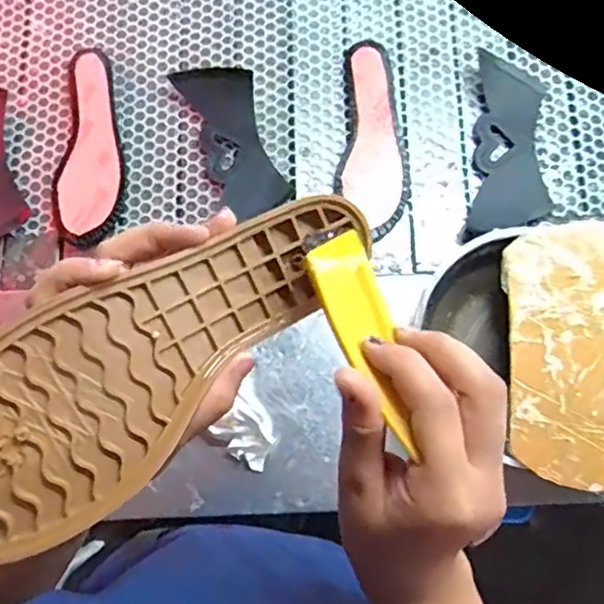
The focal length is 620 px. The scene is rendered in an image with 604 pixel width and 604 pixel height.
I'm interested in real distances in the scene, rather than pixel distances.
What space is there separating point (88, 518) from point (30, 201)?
533mm

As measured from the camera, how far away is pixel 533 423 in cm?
55.4

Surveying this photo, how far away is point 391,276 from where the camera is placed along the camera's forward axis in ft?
2.234

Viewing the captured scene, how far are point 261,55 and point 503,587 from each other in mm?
1204

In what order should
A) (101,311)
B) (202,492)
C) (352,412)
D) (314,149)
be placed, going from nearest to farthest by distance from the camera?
(352,412)
(101,311)
(202,492)
(314,149)

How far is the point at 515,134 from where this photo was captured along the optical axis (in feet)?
2.327

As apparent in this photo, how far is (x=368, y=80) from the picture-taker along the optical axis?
0.710 meters

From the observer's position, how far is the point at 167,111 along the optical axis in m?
0.727

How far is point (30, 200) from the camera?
704 millimetres

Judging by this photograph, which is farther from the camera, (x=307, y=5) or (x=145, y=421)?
(x=307, y=5)

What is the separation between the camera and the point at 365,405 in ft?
0.810

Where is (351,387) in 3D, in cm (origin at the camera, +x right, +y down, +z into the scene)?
(2.0, 3.4, 24.6)

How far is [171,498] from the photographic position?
0.605 m

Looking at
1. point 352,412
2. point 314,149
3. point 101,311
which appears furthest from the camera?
point 314,149

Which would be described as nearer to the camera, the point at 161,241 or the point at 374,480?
the point at 374,480

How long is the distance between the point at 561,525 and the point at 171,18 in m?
1.211

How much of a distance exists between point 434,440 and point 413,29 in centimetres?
63.5

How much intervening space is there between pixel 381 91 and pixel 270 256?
45.5cm

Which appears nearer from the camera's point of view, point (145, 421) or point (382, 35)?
point (145, 421)

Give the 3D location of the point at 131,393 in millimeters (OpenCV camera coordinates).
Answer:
(-77, 41, 278)

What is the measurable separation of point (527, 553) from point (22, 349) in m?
1.329

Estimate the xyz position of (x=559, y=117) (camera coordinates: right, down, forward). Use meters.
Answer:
(0.300, -0.215, 0.719)

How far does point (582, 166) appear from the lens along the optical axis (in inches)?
27.83
